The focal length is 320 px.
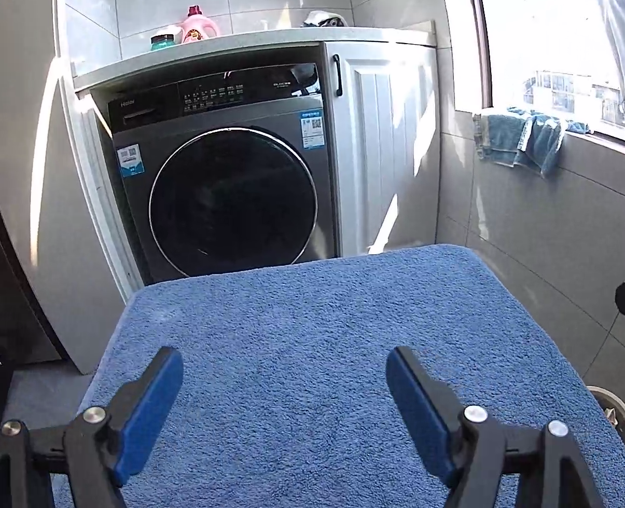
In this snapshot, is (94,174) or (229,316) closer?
(229,316)

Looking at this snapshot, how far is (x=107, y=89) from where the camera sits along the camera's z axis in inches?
25.92

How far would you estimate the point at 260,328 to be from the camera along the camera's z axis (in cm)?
39.3

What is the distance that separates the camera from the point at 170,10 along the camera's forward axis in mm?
1015

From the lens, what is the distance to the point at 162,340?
380 millimetres

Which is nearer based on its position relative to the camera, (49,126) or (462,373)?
(462,373)

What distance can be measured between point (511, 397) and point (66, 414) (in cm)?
117.4

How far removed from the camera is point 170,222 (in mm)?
821

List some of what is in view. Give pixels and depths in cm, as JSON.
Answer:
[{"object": "dark washing machine", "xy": [227, 184], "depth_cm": 82.2}, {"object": "white cabinet", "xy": [388, 148], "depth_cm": 97.1}, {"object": "white counter", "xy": [289, 36], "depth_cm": 72.9}, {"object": "blue towel", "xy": [342, 355], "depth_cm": 34.7}]

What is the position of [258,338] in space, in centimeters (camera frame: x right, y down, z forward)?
(-6.6, 10.3, 37.9)

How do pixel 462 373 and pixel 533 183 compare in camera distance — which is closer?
pixel 462 373

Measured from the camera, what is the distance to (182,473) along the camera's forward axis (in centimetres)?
21.7

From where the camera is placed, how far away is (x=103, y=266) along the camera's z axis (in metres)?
0.76

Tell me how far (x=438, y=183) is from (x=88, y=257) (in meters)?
1.17

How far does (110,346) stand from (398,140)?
0.96 metres

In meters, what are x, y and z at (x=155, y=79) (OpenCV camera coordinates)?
(-0.410, -0.477, 0.690)

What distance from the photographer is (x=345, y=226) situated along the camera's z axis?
1050 millimetres

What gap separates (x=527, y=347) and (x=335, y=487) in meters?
0.28
